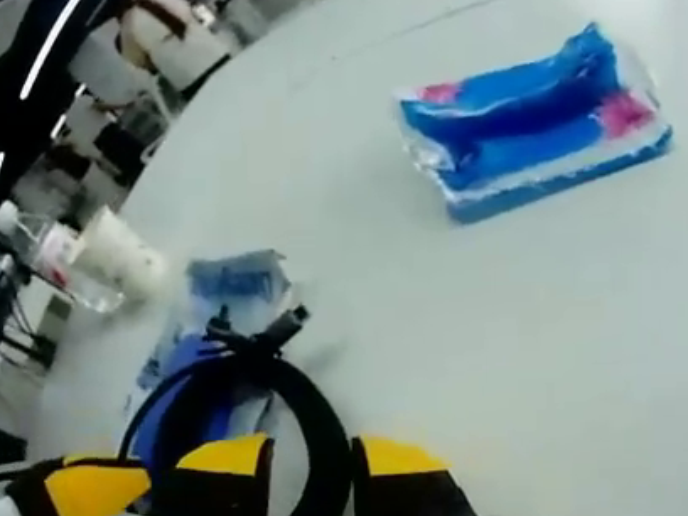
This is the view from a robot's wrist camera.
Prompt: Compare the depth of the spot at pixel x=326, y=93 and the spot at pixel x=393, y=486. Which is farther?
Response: the spot at pixel x=326, y=93

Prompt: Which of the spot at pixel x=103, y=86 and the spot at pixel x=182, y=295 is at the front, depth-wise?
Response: the spot at pixel x=182, y=295

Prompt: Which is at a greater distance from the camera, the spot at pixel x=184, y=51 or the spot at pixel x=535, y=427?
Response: the spot at pixel x=184, y=51

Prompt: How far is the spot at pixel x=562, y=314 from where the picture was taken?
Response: 10.9 centimetres

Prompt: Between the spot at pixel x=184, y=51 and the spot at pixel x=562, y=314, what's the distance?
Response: 218.6 centimetres

